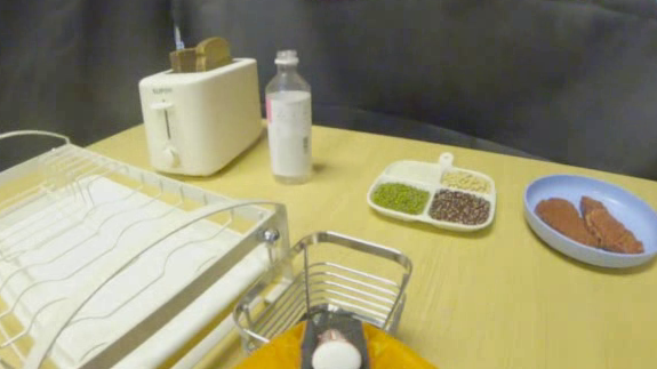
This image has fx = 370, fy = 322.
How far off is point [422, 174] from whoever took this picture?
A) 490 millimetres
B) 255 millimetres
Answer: A)
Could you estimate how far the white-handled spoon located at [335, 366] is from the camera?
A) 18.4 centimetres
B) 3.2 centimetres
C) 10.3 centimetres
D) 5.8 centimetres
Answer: C)
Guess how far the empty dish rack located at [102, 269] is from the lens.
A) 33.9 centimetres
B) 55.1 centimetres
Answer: A)
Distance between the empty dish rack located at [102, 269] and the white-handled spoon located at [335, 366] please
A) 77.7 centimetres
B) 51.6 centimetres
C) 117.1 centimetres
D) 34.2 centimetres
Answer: D)
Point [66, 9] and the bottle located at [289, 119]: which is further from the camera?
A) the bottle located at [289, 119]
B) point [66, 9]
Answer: B)
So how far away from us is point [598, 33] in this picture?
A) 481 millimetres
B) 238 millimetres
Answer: A)
